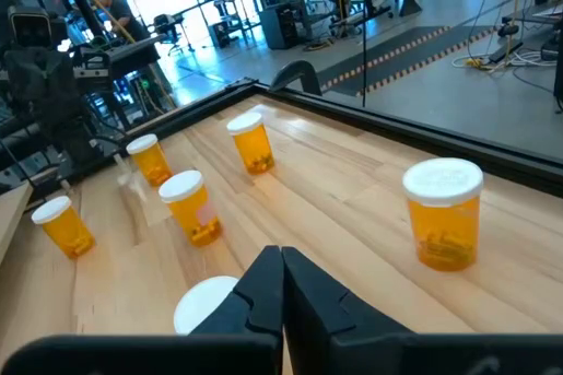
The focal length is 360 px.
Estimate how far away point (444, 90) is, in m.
2.40
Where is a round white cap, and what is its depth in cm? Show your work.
Location: (207, 294)
Edge pixels: (175, 327), (225, 276)
Size in the image = sqrt((225 - 175)^2 + (327 - 276)^2) = 71 px
Real size: about 4.0 cm
Distance = focal length * real size / size in the image = 360 * 4.0 / 71 = 20.3 cm
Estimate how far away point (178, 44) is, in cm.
450.9
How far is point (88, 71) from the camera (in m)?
0.51
